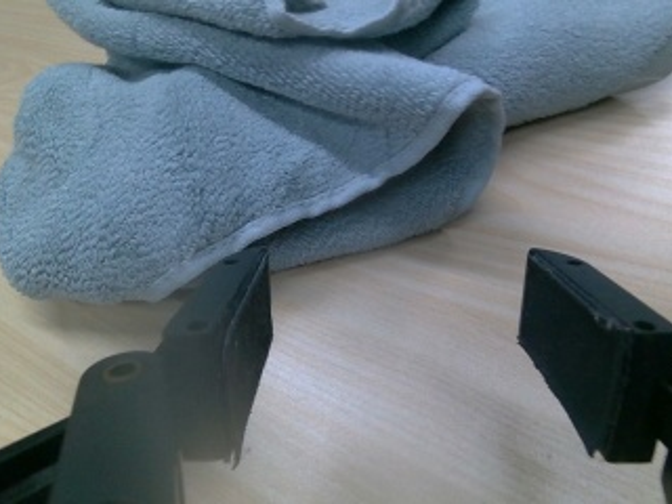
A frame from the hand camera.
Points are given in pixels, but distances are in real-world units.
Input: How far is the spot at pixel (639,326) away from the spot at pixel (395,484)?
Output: 8.6 centimeters.
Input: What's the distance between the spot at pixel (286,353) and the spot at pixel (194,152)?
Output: 8.0 centimeters.
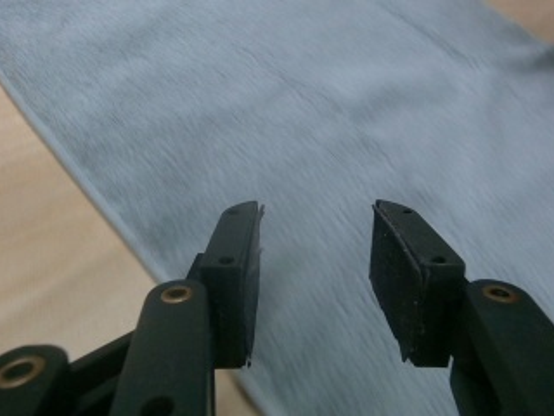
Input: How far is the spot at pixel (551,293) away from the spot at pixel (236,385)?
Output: 14.9 centimeters.
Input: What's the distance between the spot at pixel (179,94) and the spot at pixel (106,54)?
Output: 4.5 centimeters.
